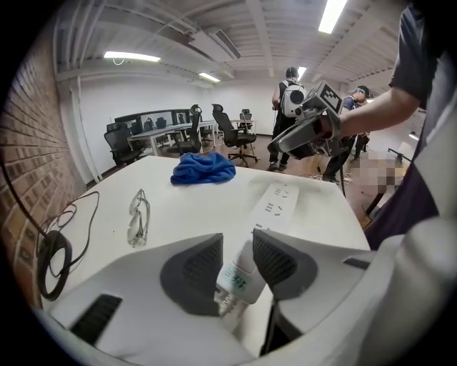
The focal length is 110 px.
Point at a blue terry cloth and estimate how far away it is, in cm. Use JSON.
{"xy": [194, 169], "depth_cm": 24.2}
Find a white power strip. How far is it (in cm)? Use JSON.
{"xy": [268, 215], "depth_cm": 17.9}
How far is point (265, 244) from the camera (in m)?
0.086
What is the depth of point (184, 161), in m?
0.243
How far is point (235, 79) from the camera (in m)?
3.720
